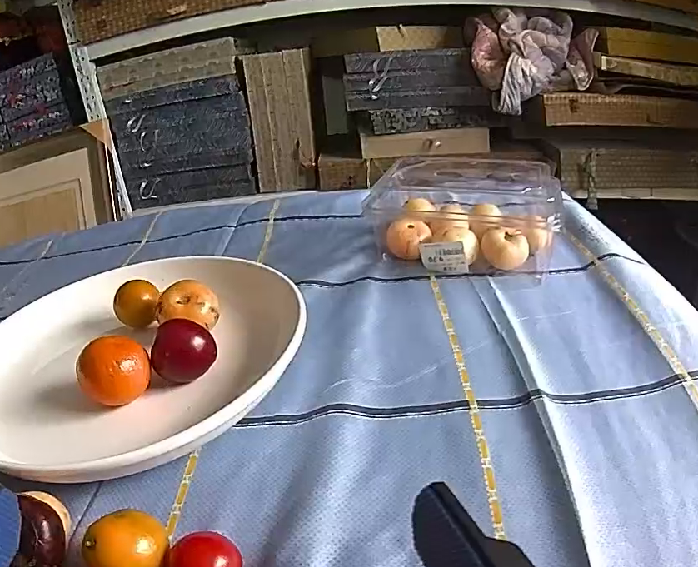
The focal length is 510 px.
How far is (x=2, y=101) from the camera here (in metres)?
1.28

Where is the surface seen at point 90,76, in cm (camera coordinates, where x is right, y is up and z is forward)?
(-68.4, 61.5, 123.2)

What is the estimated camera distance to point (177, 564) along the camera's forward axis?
17.1 centimetres

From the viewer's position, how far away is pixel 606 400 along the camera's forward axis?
27.8 centimetres

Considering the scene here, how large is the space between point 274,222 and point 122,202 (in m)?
0.97

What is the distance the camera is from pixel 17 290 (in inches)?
19.34

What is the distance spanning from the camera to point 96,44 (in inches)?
46.54

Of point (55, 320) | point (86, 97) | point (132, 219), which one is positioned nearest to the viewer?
point (55, 320)

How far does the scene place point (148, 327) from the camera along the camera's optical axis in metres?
0.38

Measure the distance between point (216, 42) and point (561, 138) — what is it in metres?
0.95

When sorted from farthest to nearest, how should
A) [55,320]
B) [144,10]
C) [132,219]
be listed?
[144,10] → [132,219] → [55,320]

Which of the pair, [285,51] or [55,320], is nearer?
[55,320]

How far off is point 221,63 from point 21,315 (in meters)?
1.10

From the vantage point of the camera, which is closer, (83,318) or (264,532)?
(264,532)

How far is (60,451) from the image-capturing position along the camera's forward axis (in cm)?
24.9

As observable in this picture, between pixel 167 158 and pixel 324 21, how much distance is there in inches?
23.73

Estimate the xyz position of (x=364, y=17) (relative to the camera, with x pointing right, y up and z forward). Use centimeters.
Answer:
(8.4, 74.1, 129.9)

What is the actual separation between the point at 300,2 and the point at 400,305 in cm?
107.0

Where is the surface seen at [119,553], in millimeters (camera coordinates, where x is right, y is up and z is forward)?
(-87, -107, 166)

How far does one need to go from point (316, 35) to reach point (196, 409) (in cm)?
131.2

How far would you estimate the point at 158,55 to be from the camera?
1.24 metres

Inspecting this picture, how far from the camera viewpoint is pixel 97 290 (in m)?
0.41

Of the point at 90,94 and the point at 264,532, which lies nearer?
the point at 264,532
